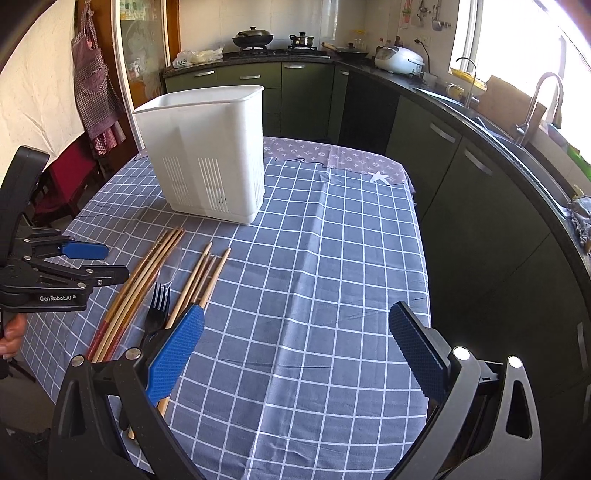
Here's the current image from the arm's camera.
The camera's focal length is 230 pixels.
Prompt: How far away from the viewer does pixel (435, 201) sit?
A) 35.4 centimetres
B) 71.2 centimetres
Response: B

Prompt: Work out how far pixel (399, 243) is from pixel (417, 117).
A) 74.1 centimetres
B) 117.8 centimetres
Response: A

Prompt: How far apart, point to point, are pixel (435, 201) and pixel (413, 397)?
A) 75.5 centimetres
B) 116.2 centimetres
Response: A

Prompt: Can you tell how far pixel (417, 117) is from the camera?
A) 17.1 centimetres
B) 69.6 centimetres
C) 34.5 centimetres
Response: B

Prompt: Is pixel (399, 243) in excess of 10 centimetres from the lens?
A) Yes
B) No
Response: A

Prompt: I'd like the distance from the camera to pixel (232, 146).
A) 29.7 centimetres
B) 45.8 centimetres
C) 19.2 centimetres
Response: C

